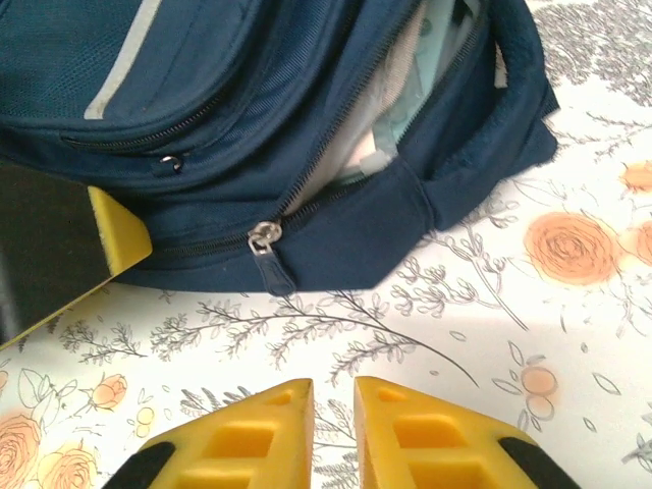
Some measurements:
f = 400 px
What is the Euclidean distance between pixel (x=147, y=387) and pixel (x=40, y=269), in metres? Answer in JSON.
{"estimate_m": 0.092}
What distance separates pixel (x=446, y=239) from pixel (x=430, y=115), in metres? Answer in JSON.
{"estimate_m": 0.063}
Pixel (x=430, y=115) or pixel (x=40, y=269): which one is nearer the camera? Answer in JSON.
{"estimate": "pixel (x=40, y=269)"}
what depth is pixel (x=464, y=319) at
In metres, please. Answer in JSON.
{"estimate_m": 0.179}
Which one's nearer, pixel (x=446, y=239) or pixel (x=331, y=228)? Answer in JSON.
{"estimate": "pixel (x=331, y=228)"}
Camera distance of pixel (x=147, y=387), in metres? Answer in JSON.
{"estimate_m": 0.195}
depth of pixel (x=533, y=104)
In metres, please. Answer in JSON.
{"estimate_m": 0.186}
